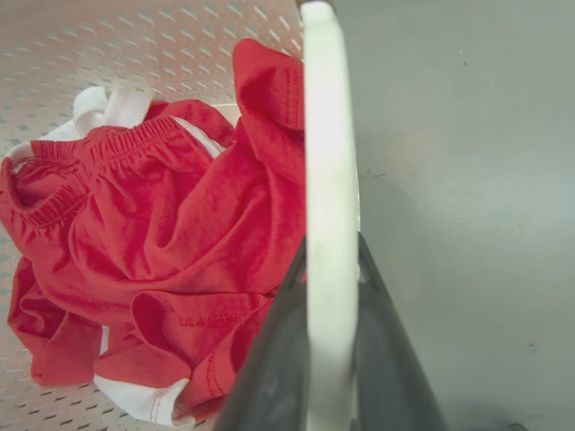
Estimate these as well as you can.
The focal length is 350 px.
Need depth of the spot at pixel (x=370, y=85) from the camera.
Roughly 23.2 cm.
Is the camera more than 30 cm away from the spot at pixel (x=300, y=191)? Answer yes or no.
no
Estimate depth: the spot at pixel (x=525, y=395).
Estimated at 17.6 cm.
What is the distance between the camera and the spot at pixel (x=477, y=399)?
Depth: 18.6 cm.
